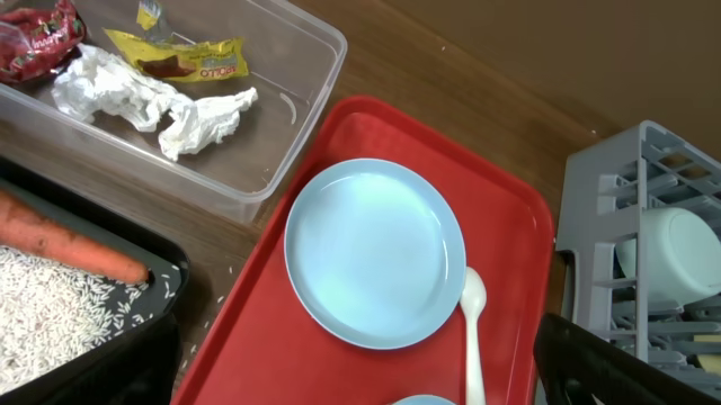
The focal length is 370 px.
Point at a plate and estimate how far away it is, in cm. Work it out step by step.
Pixel: (376, 249)
Endpoints: (374, 160), (374, 348)
Apparent size = 348 - 160 = 188 px
Real size ≈ 18.6 cm
Depth = focal length · real size / apparent size = 370 · 18.6 / 188 = 36.6 cm
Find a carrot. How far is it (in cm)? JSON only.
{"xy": [30, 232], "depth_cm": 26.0}
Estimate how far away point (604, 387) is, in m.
0.070
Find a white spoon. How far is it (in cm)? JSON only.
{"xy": [474, 288], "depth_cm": 37.9}
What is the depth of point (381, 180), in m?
0.395
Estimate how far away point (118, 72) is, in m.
0.316
